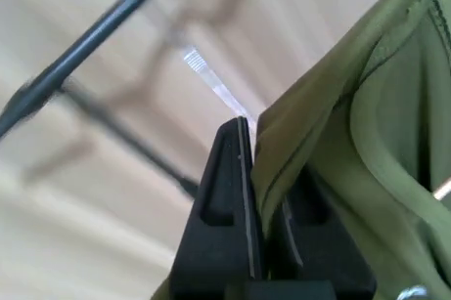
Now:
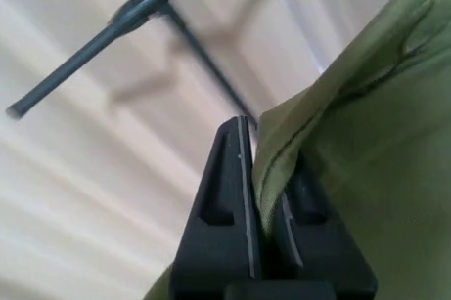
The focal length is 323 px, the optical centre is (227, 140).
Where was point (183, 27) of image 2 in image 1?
[82, 104]
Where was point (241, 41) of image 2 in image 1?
[153, 95]
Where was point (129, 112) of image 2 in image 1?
[48, 184]
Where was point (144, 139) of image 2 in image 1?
[71, 209]
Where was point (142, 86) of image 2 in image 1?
[58, 157]
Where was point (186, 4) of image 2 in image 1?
[88, 71]
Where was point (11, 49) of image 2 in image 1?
out of view
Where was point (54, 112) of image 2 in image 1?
out of view
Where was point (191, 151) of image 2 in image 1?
[125, 210]
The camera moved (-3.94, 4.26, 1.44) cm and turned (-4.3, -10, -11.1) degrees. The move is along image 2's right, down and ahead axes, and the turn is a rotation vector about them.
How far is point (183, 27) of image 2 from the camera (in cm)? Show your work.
Match in image 1: (82, 104)
Lens distortion: small
With the camera's turn undone = (82, 104) rotated by (4.3, 10, 11.1) degrees = (155, 61)
Disparity in y = 61 - 27 = 34 px
Pixels from centre = 61 - 140 = -79 px
Depth = (focal length × move down - pixels from centre × move ahead) / disparity = (323 × 4.26 - (-79) × 1.44) / 34 = (1375.98 - (-113.76)) / 34 = 1489.74 / 34 = 43.8 cm
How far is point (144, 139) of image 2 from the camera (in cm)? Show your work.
Match in image 1: (71, 209)
Lens distortion: small
With the camera's turn undone = (71, 209) rotated by (4.3, 10, 11.1) degrees = (129, 157)
Disparity in y = 157 - 139 = 18 px
Pixels from centre = 157 - 140 = 17 px
Depth = (focal length × move down - pixels from centre × move ahead) / disparity = (323 × 4.26 - 17 × 1.44) / 18 = (1375.98 - 24.48) / 18 = 1351.5 / 18 = 75.1 cm
